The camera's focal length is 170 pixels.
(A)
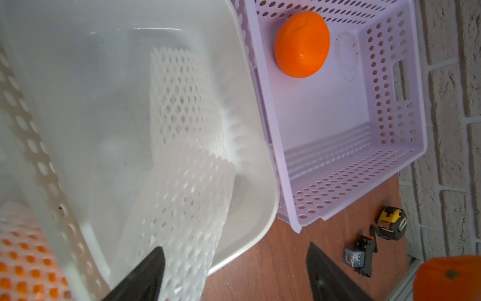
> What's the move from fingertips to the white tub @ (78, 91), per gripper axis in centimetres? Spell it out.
left fifteen centimetres, up seven centimetres and forward ten centimetres
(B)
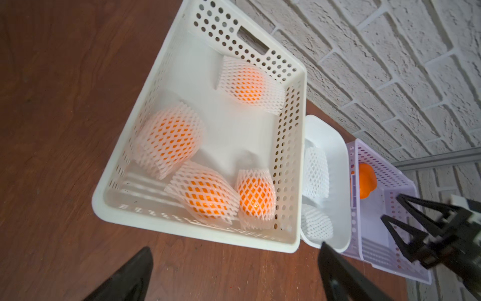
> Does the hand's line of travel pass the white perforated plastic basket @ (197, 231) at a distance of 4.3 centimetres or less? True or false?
false
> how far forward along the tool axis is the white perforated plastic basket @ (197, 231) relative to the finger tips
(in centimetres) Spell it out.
six centimetres
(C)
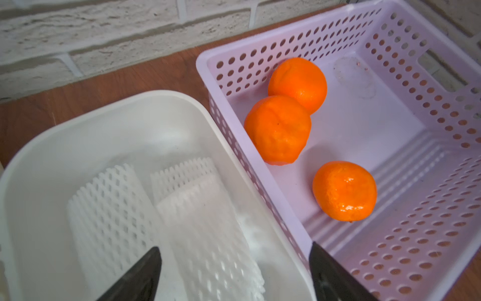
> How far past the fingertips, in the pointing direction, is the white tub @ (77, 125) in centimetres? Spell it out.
eight centimetres
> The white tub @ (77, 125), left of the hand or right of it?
left
